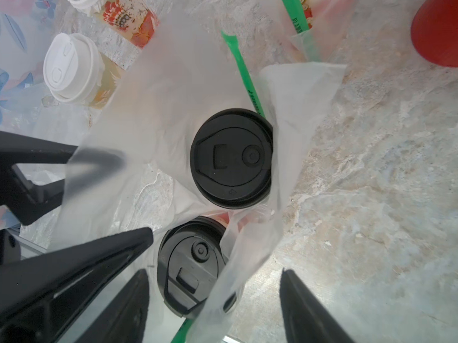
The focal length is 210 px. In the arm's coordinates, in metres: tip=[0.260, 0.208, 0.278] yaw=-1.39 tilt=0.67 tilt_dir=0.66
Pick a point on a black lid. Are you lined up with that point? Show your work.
Black lid: at (191, 263)
Where the gripper would land, going straight down: (276, 214)
Error right in the picture ≈ -0.061 m
Error up in the picture ≈ -0.026 m
Picture right, in the arm's axes = (cos(yaw), sin(yaw)) = (cos(-1.39), sin(-1.39)) = (0.180, -0.984)
Picture up, in the arm's axes = (-sin(yaw), cos(yaw)) = (0.984, 0.180)
Move = error right · picture right + error up · picture up = -0.061 · (0.180, -0.984) + (-0.026) · (0.984, 0.180) = (-0.037, 0.055) m
Goal = tip + move = (0.260, 0.208) + (-0.037, 0.055) = (0.223, 0.263) m
Distance to move = √((-0.037)² + 0.055²) = 0.066 m
Lined up (within 0.02 m)? 0.066 ≥ 0.02, so no
